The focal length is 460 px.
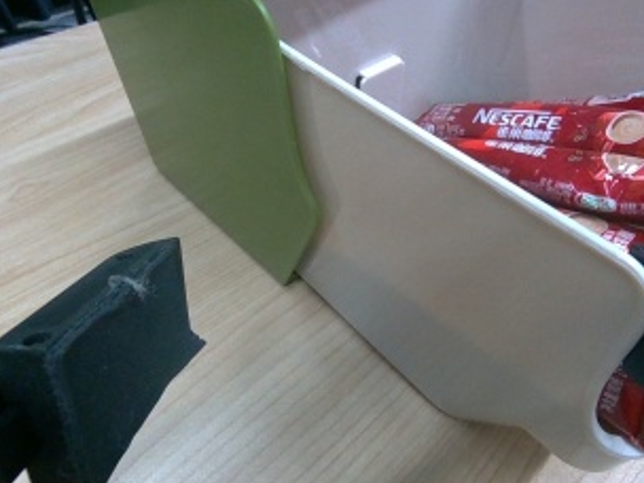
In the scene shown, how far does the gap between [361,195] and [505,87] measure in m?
0.14

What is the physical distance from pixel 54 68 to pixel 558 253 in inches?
15.48

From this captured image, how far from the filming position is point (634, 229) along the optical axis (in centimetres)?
14.1

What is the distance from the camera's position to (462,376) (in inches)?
5.51

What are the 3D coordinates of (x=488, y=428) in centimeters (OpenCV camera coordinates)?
(6.1, 6.9, 16.4)

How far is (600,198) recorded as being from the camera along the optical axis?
0.14 meters

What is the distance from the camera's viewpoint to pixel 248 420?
0.17 metres

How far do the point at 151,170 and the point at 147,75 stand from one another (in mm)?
83

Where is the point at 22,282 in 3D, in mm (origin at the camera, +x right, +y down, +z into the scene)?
(-139, 19, 223)

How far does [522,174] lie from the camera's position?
0.16m

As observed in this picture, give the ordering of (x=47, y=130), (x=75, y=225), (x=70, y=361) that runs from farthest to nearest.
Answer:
1. (x=47, y=130)
2. (x=75, y=225)
3. (x=70, y=361)

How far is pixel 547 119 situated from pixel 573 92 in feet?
0.12

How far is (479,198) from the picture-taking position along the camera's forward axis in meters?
0.09

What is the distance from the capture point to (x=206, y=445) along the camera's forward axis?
16.8cm

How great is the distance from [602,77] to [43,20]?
2097 millimetres

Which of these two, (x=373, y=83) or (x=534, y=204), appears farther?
(x=373, y=83)

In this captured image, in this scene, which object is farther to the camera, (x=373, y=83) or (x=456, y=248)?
(x=373, y=83)

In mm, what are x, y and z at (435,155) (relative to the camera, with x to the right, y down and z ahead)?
(24, -18, 95)

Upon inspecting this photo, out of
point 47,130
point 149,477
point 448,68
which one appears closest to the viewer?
point 149,477

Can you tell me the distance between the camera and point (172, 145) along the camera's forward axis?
22.5cm

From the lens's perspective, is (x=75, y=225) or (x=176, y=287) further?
(x=75, y=225)

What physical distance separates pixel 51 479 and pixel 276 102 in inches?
3.93

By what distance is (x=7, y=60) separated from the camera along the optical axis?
37.0cm
